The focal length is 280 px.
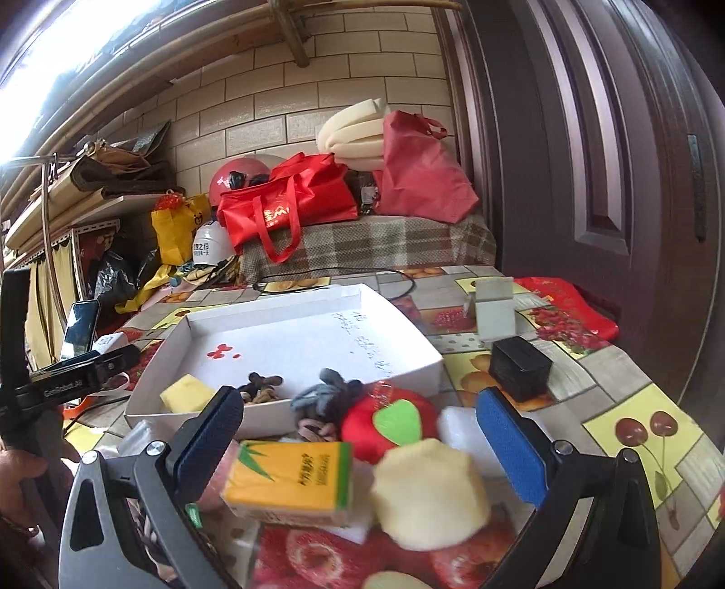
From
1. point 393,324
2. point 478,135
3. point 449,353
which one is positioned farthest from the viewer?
point 478,135

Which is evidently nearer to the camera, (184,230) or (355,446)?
(355,446)

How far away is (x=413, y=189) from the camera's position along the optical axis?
0.67 meters

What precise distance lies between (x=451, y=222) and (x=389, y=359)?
489 millimetres

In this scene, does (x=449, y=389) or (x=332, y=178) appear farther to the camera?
(x=332, y=178)

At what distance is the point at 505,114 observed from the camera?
0.57 meters

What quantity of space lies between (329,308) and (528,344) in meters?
0.30

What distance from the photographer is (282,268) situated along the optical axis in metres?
0.78

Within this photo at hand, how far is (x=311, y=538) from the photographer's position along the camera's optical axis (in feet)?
0.42

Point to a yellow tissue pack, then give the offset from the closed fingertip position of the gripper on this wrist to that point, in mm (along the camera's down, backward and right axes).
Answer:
(290, 480), offset (57, 3, -38)

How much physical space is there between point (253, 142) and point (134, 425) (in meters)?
1.12

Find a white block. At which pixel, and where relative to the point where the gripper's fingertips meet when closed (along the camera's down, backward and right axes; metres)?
(494,308), offset (-0.034, -0.205, 0.176)

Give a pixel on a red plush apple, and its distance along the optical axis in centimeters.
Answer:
(385,426), 15.7 centimeters

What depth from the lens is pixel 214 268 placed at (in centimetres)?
83.5

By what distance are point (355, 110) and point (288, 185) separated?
0.989 feet

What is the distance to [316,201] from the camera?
69.8 centimetres

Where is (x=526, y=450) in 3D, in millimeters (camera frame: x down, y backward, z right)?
(43, -64, 50)

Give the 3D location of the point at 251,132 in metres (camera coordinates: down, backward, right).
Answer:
(-0.719, -0.924, -0.441)

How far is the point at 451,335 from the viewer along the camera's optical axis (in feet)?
1.19

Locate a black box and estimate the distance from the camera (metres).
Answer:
[521,369], 0.216 metres

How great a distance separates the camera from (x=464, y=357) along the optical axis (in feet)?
1.02
